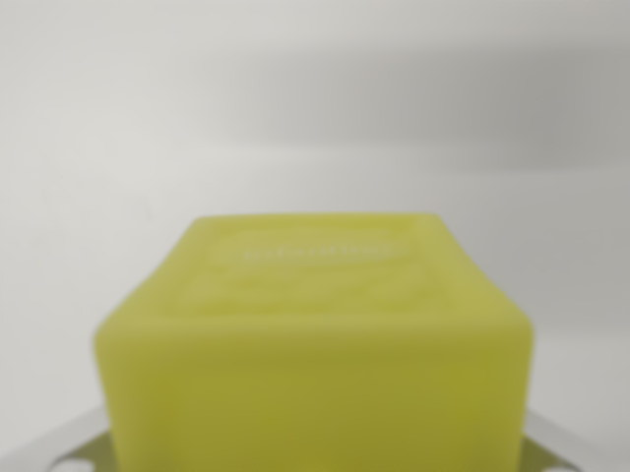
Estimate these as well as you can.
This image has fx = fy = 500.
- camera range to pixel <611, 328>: 0.334 m
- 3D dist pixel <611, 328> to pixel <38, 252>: 0.374 m
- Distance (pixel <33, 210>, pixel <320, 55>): 0.197 m
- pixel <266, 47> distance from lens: 0.277 m
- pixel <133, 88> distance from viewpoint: 0.284 m
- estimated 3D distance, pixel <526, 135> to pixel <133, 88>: 0.227 m
